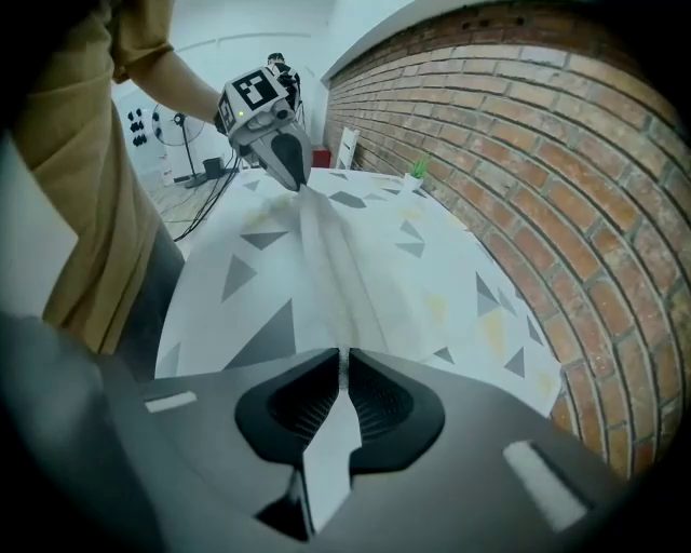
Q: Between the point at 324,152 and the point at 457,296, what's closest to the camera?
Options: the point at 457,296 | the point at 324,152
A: the point at 457,296
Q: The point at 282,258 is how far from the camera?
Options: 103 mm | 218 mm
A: 218 mm
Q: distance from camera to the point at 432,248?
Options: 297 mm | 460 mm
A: 297 mm
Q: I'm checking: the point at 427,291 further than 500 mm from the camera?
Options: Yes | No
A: No
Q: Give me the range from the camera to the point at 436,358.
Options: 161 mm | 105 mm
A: 161 mm
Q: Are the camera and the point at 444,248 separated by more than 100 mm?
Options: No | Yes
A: Yes
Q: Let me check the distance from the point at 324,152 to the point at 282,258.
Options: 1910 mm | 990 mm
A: 1910 mm
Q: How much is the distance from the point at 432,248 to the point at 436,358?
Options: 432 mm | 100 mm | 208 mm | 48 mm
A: 208 mm
